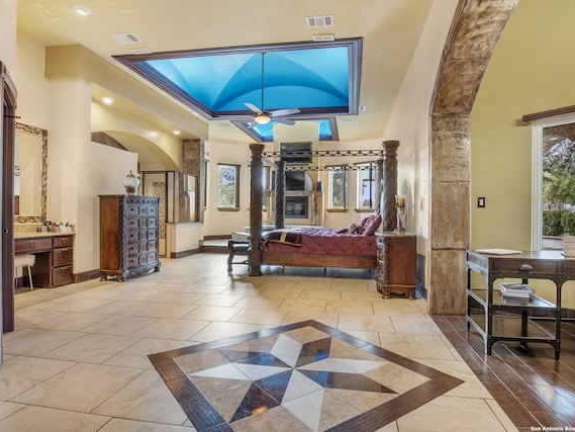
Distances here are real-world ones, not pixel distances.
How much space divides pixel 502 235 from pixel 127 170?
618 cm

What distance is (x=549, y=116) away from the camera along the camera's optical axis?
141 inches

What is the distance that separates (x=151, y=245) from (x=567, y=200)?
629 cm

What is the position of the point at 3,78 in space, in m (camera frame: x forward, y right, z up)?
(2.46, -2.06, 1.00)

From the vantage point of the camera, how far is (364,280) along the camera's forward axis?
5.53m

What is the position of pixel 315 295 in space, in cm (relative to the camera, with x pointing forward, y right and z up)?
(452, 39, -109)

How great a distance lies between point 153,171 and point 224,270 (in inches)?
145

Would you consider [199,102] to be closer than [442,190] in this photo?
No

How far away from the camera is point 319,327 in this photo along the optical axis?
328 cm

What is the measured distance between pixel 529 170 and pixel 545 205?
1.69 ft

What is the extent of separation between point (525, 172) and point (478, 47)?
1.59 metres

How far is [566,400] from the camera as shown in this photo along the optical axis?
1.97 m

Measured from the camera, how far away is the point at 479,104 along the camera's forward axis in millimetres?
3813

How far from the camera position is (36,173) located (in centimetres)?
511

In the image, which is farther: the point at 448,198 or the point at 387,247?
the point at 387,247

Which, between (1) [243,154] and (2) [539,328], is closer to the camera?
(2) [539,328]

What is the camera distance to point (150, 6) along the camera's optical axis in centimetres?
406

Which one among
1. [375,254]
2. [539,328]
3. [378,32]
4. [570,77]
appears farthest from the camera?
[375,254]

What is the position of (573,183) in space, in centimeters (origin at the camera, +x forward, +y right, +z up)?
(391, 342, 38)

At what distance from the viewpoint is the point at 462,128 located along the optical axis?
11.9 feet

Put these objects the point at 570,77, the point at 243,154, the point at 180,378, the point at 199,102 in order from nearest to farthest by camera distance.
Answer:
the point at 180,378, the point at 570,77, the point at 199,102, the point at 243,154

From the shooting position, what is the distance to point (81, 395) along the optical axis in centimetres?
206

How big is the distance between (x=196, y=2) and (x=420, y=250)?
4263 millimetres
